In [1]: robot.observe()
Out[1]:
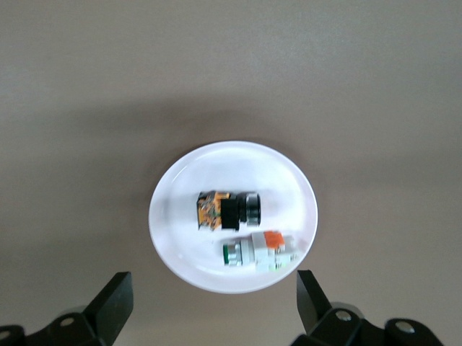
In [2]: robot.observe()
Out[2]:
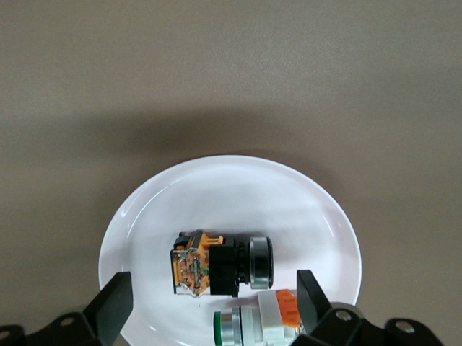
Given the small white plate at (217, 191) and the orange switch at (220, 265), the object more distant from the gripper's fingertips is the small white plate.
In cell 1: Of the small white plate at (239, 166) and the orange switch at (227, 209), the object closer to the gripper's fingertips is the orange switch.
